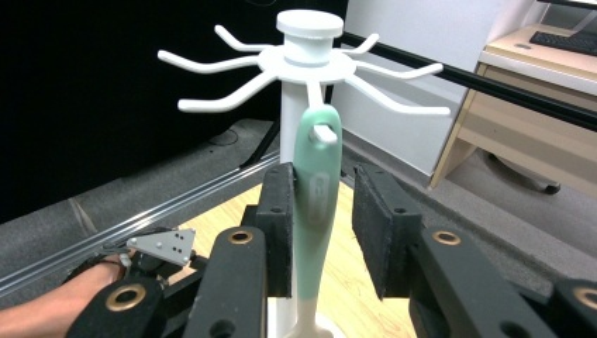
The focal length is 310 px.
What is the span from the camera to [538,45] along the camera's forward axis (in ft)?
3.858

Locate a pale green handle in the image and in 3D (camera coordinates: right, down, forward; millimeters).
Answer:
(314, 190), at (6, 7, 103)

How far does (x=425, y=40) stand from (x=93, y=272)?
4.513ft

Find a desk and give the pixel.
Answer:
[537, 88]

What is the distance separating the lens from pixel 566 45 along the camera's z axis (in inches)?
44.89

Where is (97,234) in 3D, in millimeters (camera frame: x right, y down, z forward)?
(-838, 276, 1272)

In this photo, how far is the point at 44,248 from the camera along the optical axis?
4.083 ft

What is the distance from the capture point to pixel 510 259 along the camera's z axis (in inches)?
50.27

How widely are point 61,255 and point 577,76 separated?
6.556 ft

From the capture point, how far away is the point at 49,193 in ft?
3.933

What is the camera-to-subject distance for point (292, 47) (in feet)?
0.376

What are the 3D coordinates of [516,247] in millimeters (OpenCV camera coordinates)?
(956, 344, 1331)

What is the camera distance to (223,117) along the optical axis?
161.6cm

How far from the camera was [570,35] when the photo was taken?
4.077ft

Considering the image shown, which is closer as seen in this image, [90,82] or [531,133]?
[90,82]

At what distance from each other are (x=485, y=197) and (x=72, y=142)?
188.2 centimetres

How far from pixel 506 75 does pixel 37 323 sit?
1452 millimetres

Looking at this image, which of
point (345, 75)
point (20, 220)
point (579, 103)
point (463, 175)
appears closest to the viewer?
point (345, 75)

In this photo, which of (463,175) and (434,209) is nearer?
(434,209)
